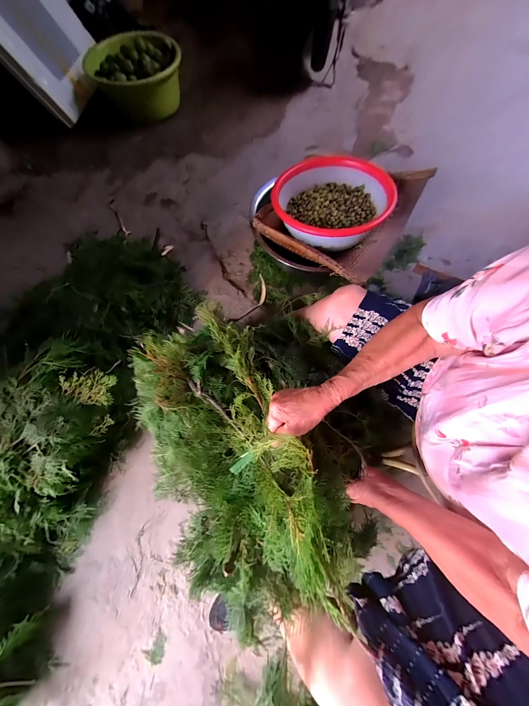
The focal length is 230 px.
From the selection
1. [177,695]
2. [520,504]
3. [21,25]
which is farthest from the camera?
[21,25]

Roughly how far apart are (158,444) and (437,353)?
46.3 cm

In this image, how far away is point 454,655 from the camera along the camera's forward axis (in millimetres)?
261

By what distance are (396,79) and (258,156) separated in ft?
3.668

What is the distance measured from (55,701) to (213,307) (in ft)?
3.222

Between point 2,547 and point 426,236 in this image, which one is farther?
point 426,236

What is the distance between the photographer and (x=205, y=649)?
0.560m

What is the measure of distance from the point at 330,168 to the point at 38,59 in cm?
133.0

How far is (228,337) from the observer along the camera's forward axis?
427 mm

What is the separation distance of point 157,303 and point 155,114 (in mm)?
1061

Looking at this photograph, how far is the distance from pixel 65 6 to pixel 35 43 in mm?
254

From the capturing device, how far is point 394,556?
61.0 cm

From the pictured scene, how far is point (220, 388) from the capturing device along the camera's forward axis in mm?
408

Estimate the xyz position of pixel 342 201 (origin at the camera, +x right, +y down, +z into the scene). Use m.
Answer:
(0.250, -0.485, 0.744)

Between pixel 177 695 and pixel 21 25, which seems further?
pixel 21 25

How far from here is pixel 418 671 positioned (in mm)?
257

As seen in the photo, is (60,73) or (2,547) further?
(60,73)

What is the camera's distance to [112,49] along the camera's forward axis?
3.353 feet

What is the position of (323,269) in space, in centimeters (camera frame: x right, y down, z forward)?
(17.9, -25.1, 69.7)

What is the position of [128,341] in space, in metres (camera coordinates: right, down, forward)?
(-0.444, -0.037, 0.757)

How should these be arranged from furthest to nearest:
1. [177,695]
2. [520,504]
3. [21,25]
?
[21,25] > [177,695] > [520,504]

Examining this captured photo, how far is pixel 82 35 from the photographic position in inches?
42.21

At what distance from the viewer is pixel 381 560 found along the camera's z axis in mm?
615
